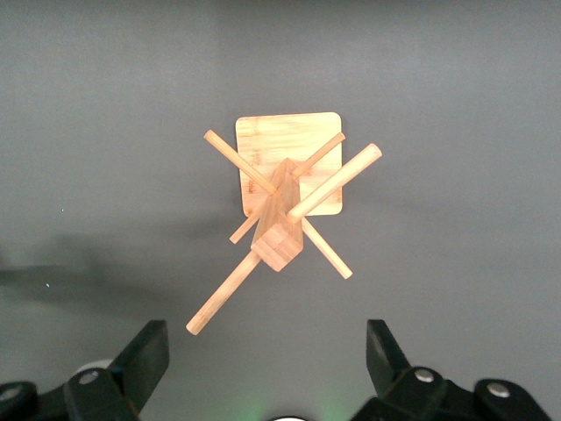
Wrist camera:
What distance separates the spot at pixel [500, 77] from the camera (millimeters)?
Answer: 506 millimeters
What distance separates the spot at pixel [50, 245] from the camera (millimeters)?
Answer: 597 millimeters
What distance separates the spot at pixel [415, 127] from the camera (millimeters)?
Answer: 529 millimeters
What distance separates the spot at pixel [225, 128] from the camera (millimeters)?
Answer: 538 millimeters
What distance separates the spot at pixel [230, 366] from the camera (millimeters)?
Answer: 651 millimeters
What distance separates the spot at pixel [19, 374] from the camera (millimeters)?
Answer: 669 millimeters
